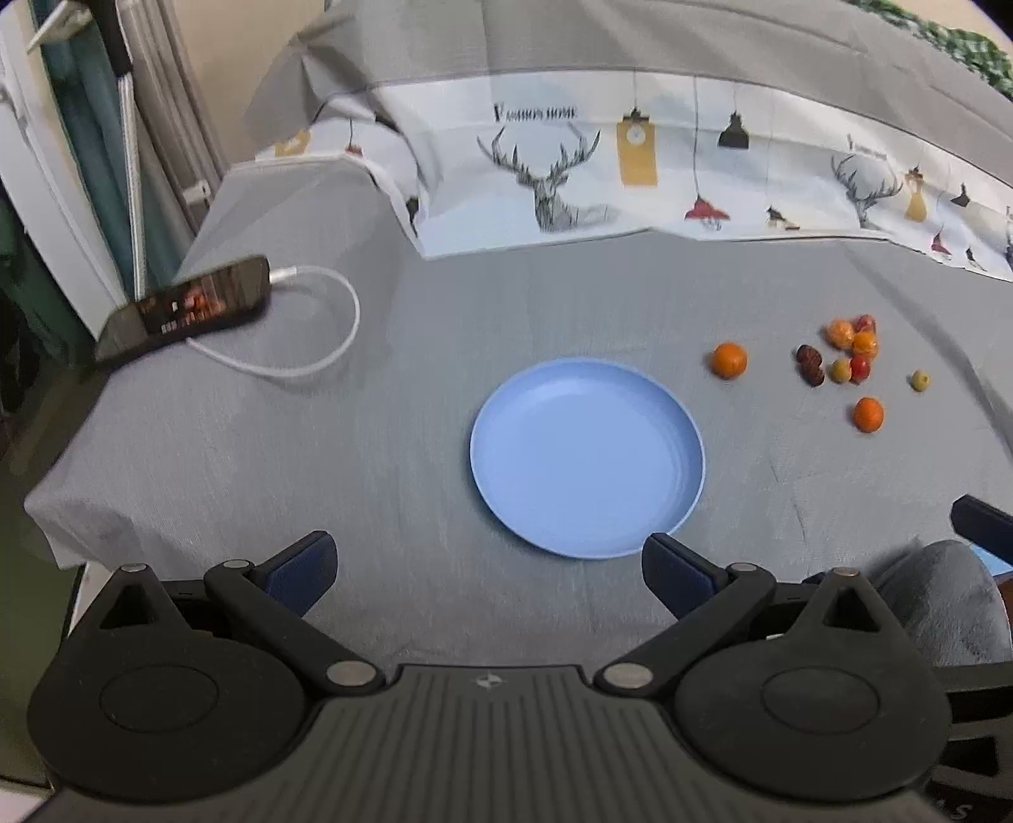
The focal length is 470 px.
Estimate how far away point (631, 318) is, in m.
0.504
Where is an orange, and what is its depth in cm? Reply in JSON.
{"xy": [729, 358], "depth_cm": 43.1}
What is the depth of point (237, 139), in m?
0.769
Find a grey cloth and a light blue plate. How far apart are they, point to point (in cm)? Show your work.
Grey cloth: pixel (195, 464), depth ≈ 24.4 cm
Light blue plate: pixel (585, 455), depth ≈ 39.5 cm
Offset across the image ≈ 25.9 cm
Depth offset = 39.5 - 24.4 = 15.1 cm
Distance = sqrt(offset across the image^2 + depth offset^2) = sqrt(25.9^2 + 15.1^2) = 30.0 cm
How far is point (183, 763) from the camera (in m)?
0.035
